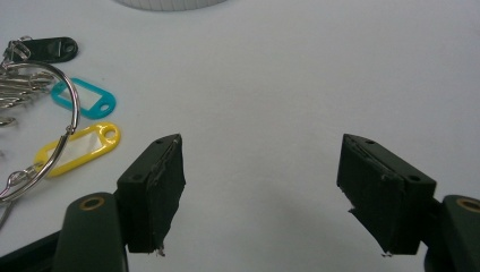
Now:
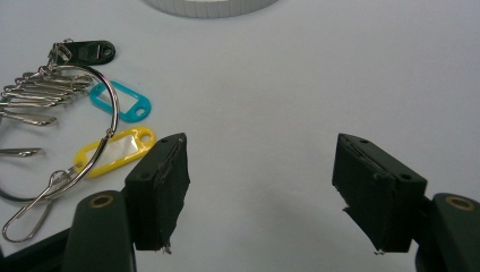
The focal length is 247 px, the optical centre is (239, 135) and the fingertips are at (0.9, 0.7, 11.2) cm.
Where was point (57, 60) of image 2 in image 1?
[13, 58]
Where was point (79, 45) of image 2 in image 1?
[39, 43]
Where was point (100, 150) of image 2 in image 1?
[59, 147]
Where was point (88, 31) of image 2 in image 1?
[49, 27]
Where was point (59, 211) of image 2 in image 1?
[19, 213]
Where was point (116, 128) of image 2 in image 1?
[76, 125]
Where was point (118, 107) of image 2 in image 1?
[79, 104]
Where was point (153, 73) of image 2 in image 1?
[117, 68]
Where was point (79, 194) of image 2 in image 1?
[42, 194]
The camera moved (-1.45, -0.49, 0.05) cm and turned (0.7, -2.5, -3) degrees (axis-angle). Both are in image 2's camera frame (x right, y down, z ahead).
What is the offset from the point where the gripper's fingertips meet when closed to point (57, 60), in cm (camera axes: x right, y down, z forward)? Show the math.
Same point in image 1: (13, 58)
Lens distortion: small
Corrected for the turn = (13, 58) rotated by (-0.7, 2.5, 3) degrees = (37, 53)
Shift in x = 37 - 57 = -20 px
Pixels from centre = 37 - 239 = -202 px
Depth = (focal length · move right - pixels from centre · move ahead) / shift = (247 · (-1.45) - (-202) · 0.05) / (-20) = (-358.15 - (-10.1)) / (-20) = -348.05 / (-20) = 17.4 cm
Right of the camera ≈ -13.0 cm
Down from the camera ≈ -5.3 cm
Offset = (right, down, depth) - fingertips = (-13.0, -5.3, 17.4) - (0.9, 0.7, 11.2) = (-13.9, -6.0, 6.2) cm
Would closing now pinch that exact spot? no
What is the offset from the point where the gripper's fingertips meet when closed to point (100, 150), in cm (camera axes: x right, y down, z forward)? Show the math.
Same point in image 1: (59, 147)
Lens distortion: small
Corrected for the turn = (59, 147) rotated by (-0.7, 2.5, 3) degrees = (74, 141)
Shift in x = 74 - 100 = -26 px
Pixels from centre = 74 - 239 = -165 px
Depth = (focal length · move right - pixels from centre · move ahead) / shift = (247 · (-1.45) - (-165) · 0.05) / (-26) = (-358.15 - (-8.25)) / (-26) = -349.9 / (-26) = 13.5 cm
Right of the camera = (x - centre x) · depth / focal length = (100 - 239) · 13.5 / 247 = -7.6 cm
Down from the camera = (y - centre y) · depth / focal length = (150 - 135) · 13.5 / 247 = 0.8 cm
Offset = (right, down, depth) - fingertips = (-7.6, 0.8, 13.5) - (0.9, 0.7, 11.2) = (-8.5, 0.1, 2.3) cm
Would closing now pinch that exact spot? no
